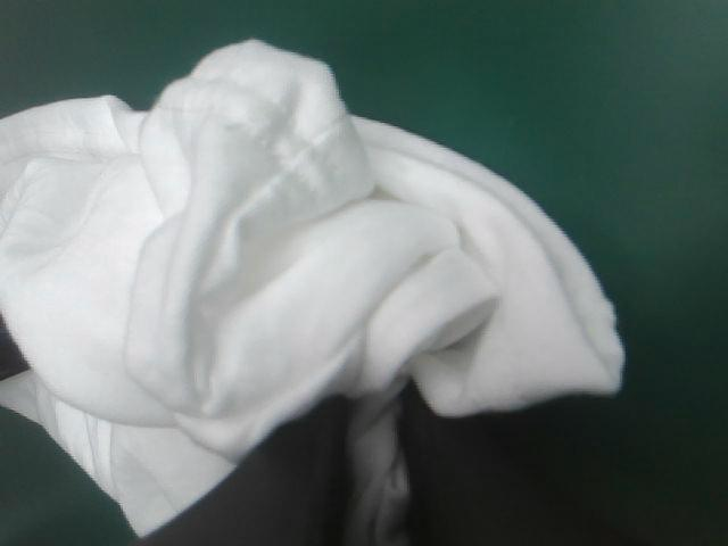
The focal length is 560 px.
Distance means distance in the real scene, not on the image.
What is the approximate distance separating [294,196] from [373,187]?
0.054 feet

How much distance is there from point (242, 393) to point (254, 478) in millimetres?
14

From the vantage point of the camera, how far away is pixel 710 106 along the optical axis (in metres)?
0.074

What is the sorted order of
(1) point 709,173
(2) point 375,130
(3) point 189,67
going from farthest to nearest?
(3) point 189,67, (2) point 375,130, (1) point 709,173

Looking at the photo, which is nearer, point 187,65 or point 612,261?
point 612,261

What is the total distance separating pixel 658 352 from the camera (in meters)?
0.084

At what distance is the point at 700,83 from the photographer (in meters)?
0.075

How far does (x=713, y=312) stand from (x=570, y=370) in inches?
0.82

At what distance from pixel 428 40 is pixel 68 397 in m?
0.092

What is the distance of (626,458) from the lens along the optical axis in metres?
0.091

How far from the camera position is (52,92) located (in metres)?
0.184

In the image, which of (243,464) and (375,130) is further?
(375,130)

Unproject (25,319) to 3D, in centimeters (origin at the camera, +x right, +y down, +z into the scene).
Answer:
(-6.5, 1.4, 11.0)

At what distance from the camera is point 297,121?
92 mm

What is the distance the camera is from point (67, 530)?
0.253 metres

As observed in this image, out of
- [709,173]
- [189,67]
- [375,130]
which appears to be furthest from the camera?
[189,67]

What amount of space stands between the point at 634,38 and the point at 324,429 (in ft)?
0.235

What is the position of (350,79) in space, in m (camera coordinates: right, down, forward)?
(-0.002, -0.033, 0.109)

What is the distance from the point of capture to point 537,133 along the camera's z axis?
89 mm

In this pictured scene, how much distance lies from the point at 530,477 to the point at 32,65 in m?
0.196

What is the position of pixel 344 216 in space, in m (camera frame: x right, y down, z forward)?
(-0.003, -0.005, 0.092)

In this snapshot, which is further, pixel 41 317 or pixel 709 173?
pixel 41 317

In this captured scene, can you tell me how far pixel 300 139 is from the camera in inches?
3.59
